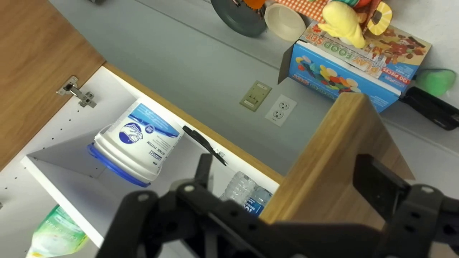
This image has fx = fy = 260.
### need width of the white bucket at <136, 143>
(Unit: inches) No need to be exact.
Approx. 6 inches.

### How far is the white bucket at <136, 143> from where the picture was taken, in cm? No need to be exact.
Approx. 66 centimetres.

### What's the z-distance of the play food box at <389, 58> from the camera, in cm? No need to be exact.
Approx. 64 centimetres.

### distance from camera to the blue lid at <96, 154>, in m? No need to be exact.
Approx. 0.65 metres.

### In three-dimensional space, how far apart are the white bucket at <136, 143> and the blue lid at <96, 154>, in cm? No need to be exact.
Approx. 10 centimetres.

